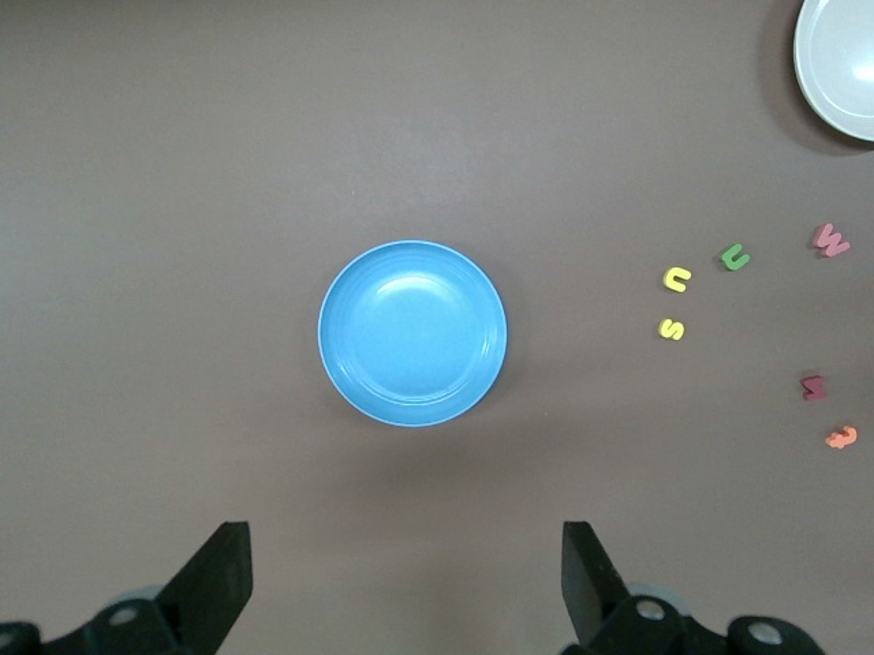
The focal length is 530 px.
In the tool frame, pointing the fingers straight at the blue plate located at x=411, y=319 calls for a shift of 22 millimeters to the left and 41 millimeters up.
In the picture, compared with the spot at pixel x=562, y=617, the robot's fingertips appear higher.
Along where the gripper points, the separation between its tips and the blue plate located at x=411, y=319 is 412 millimeters.
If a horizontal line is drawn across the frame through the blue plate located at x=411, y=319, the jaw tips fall below it.
